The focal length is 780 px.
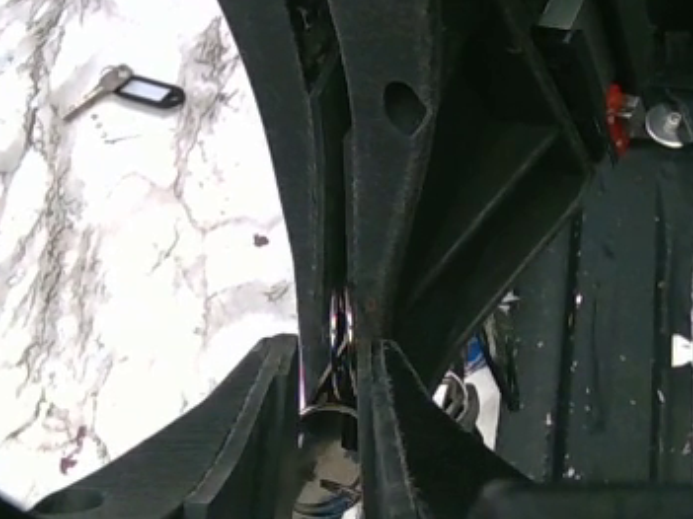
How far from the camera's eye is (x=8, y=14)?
53.4 cm

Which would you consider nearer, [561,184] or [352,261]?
[352,261]

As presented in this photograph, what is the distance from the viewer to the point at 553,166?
170mm

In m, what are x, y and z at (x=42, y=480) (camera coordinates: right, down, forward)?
(-0.152, 0.111, 0.389)

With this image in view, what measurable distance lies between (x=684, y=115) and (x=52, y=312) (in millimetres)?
368

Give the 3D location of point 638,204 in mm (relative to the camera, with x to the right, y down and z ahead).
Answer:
(158, -30, 413)

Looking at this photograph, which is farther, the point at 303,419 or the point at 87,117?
the point at 87,117

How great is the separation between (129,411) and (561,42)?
12.73 inches

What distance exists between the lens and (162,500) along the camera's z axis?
2.94 inches

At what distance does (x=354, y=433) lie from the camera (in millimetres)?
157

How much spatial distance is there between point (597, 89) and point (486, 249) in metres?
0.043

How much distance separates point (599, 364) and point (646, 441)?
1.67 inches

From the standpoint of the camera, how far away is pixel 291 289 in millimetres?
417

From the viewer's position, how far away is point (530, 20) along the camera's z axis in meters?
0.137

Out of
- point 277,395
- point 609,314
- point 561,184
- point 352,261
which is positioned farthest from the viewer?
point 609,314

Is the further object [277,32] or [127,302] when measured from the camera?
[127,302]

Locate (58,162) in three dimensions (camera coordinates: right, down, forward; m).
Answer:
(-0.175, -0.059, 0.474)

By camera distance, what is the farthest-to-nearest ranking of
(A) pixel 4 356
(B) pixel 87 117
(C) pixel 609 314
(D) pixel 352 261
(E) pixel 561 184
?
(B) pixel 87 117, (A) pixel 4 356, (C) pixel 609 314, (E) pixel 561 184, (D) pixel 352 261

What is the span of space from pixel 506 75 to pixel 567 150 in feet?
0.090

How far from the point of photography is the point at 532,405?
1.234 ft

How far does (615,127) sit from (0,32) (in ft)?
1.578

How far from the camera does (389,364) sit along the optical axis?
0.126 metres

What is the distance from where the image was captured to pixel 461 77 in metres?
0.151
